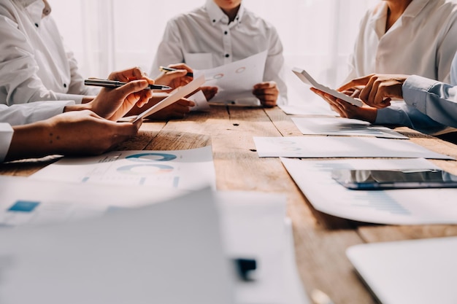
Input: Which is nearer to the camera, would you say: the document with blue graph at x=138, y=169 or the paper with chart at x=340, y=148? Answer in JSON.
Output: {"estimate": "document with blue graph"}
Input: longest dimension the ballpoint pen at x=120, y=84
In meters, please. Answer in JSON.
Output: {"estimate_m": 0.134}
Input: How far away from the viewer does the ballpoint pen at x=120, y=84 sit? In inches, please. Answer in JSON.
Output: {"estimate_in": 34.1}
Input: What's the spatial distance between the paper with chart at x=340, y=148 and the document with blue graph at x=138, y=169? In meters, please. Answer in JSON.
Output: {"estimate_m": 0.291}
